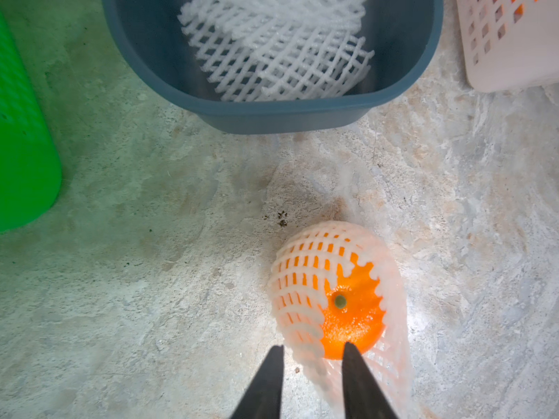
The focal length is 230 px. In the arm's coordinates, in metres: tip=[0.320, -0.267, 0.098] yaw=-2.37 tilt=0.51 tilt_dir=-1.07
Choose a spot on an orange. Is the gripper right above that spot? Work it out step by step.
Orange: at (354, 315)
Going straight down, the gripper lands at: (308, 327)
Offset right in the picture ≈ 0.024 m
Offset up in the picture ≈ 0.005 m
Picture right, in the arm's axes = (cos(yaw), sin(yaw)) = (cos(-2.37), sin(-2.37)) = (-0.717, -0.697)
Picture up, in the arm's axes = (-sin(yaw), cos(yaw)) = (0.697, -0.717)
Move = offset right × picture right + offset up × picture up = 0.024 × (-0.717, -0.697) + 0.005 × (0.697, -0.717) = (-0.014, -0.020) m
Target = tip + move = (0.320, -0.267) + (-0.014, -0.020) = (0.306, -0.287) m
Distance to move = √((-0.014)² + (-0.020)²) = 0.024 m
Lined up (within 0.02 m)? 0.024 ≥ 0.02, so no
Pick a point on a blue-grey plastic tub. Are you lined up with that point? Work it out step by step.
Blue-grey plastic tub: at (401, 31)
Going straight down, the gripper lands at: (308, 327)
Offset right in the picture ≈ 0.061 m
Offset up in the picture ≈ 0.161 m
Picture right, in the arm's axes = (cos(yaw), sin(yaw)) = (cos(-2.37), sin(-2.37)) = (-0.717, -0.697)
Picture up, in the arm's axes = (-sin(yaw), cos(yaw)) = (0.697, -0.717)
Move = offset right × picture right + offset up × picture up = 0.061 × (-0.717, -0.697) + 0.161 × (0.697, -0.717) = (0.068, -0.158) m
Target = tip + move = (0.320, -0.267) + (0.068, -0.158) = (0.388, -0.425) m
Distance to move = √(0.068² + (-0.158)²) = 0.172 m
Lined up (within 0.02 m)? 0.172 ≥ 0.02, so no
